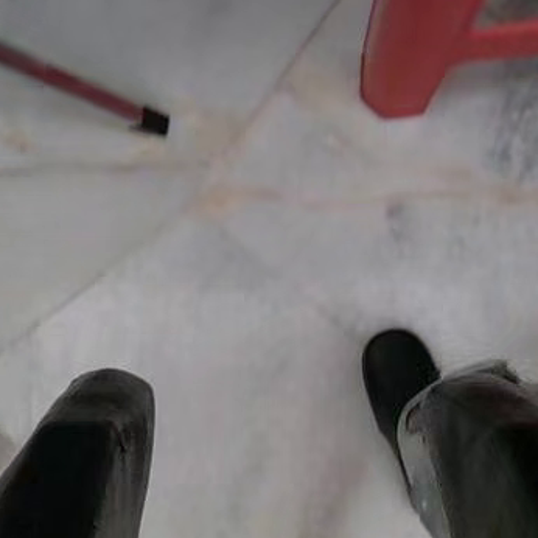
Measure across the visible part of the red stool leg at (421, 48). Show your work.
True size ≈ 7.6 cm
Edge pixels: (368, 38), (459, 56)
Apparent size = √((459 - 368)² + (56 - 38)²) = 93 px
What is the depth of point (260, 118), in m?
0.632
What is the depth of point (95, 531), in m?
0.063
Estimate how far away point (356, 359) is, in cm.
63.3
